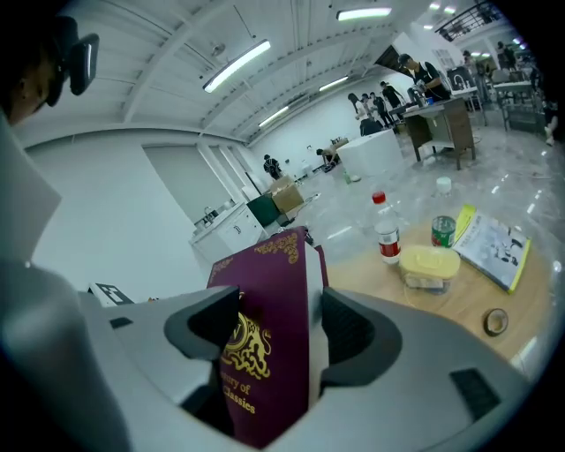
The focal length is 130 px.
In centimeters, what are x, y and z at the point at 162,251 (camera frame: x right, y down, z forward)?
(-128.9, 29.8, 116.2)

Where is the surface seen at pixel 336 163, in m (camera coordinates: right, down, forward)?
(1.967, -2.120, 4.250)

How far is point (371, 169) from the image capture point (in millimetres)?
1899

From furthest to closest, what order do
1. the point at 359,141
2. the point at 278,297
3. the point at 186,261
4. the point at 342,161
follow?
the point at 342,161 → the point at 359,141 → the point at 186,261 → the point at 278,297

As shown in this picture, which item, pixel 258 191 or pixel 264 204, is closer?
pixel 264 204

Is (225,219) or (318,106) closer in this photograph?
(225,219)

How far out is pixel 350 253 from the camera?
104.4cm

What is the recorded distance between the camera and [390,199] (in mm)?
1238

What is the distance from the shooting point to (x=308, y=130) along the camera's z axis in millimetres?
4344

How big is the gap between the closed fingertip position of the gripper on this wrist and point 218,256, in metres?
1.692

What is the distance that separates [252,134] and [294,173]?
90.44 inches

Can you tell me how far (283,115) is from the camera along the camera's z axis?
416.0 centimetres

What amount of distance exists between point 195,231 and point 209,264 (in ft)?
1.559

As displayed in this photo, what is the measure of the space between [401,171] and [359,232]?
1.364m

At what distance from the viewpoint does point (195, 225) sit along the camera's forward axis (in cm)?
185.1

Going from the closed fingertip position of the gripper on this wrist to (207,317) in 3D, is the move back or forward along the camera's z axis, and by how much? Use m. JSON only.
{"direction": "back", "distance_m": 0.051}

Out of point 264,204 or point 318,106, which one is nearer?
point 264,204

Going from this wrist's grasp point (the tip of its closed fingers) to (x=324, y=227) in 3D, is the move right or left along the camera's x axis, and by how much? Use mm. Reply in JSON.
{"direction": "right", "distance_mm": 550}

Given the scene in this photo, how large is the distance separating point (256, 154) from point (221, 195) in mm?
3119

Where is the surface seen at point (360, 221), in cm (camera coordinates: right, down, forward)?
(84.7, -3.0, 129.0)

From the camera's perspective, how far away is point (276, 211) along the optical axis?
290.9cm

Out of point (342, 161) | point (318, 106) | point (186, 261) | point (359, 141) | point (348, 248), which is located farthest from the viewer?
point (318, 106)

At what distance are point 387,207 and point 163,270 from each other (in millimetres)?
1772

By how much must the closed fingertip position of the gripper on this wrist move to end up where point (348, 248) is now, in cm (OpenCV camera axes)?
(60.9, 16.6, 99.8)

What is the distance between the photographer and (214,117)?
2.382 m

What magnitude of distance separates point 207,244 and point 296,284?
170.7cm

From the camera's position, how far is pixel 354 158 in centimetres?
212.7
